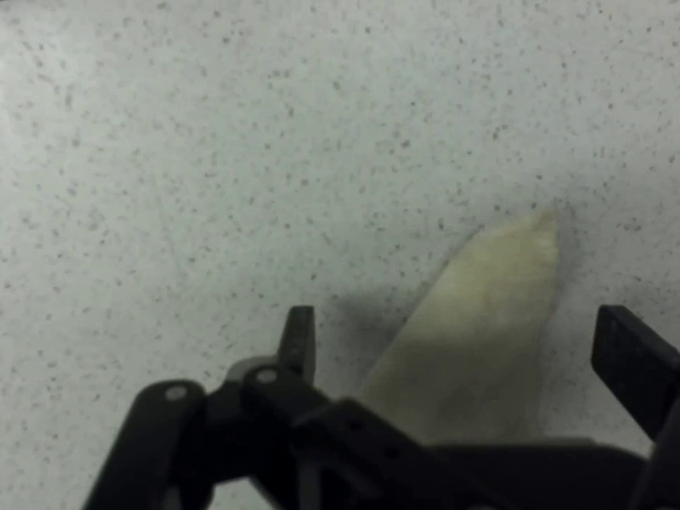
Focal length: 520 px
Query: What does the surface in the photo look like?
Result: Pale with small dark speckles
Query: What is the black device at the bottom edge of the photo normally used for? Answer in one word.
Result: Gripping
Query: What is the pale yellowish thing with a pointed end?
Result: It looks like a piece of cloth, partly hidden behind the black parts at the bottom.
Query: In the actual world, the point at [659, 103] is how far from the cloth seen at [484, 305]?
Result: 97 millimeters
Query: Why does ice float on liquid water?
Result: Ice floats because it is less dense than liquid water.
